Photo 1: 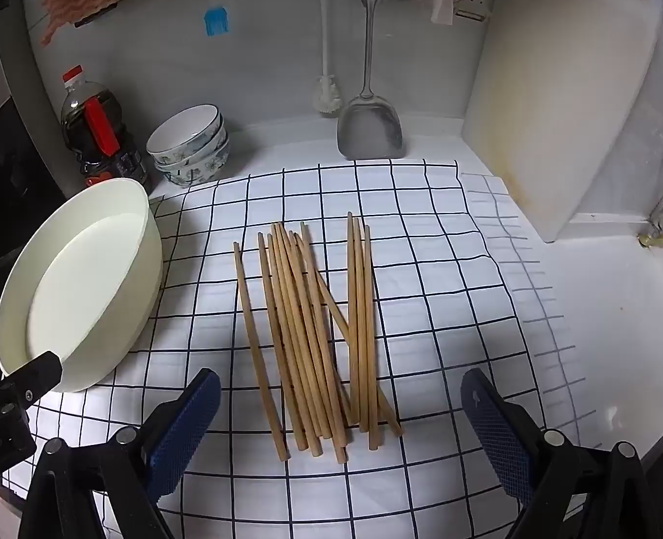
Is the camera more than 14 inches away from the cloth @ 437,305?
nope
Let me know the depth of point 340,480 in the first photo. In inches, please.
7.3 inches
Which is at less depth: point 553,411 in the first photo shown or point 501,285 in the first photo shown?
point 553,411 in the first photo shown
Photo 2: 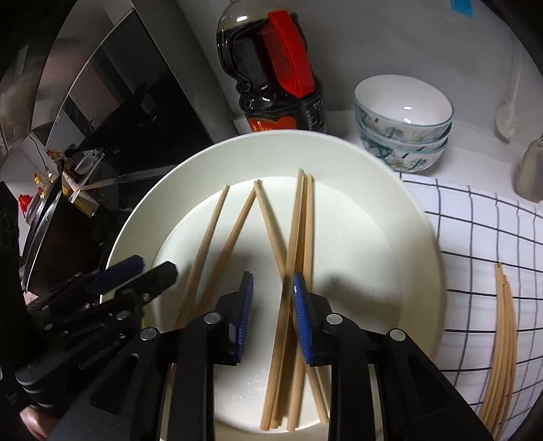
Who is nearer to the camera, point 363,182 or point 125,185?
point 363,182
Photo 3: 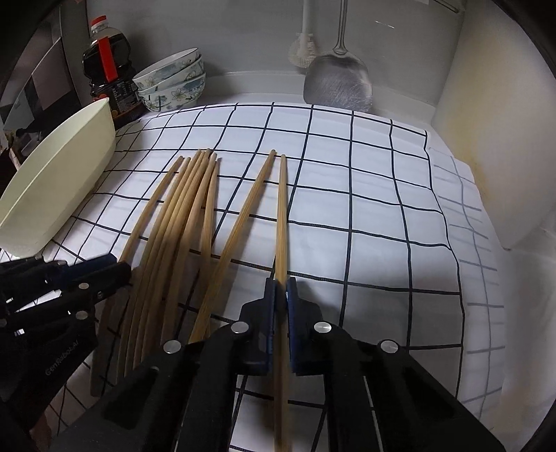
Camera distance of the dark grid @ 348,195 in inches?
6.5 inches
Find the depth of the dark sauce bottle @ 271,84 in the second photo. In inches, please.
6.8 inches
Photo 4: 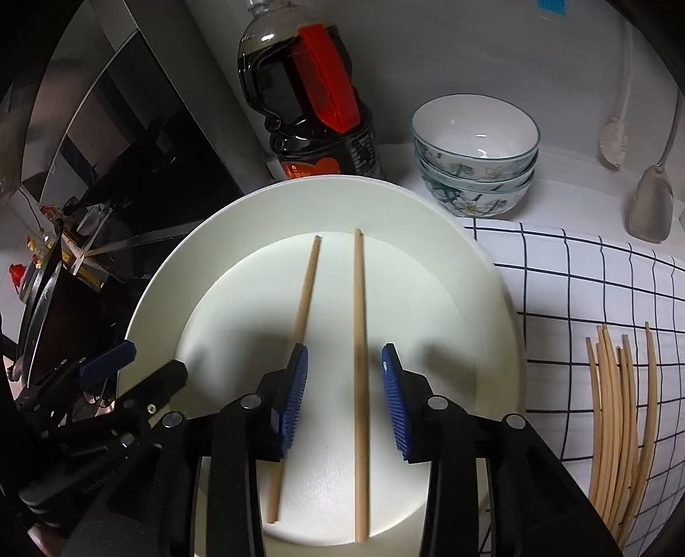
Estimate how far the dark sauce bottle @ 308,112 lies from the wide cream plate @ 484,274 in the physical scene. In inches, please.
7.0 inches
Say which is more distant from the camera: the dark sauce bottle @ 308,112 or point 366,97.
point 366,97
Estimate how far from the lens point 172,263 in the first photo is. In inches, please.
12.6 inches
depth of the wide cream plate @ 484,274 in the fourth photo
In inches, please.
4.8 inches
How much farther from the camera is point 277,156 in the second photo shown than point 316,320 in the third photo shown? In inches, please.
4.7 inches
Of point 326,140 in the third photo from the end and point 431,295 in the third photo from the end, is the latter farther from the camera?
nope
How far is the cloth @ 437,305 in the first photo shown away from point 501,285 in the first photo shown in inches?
3.1 inches
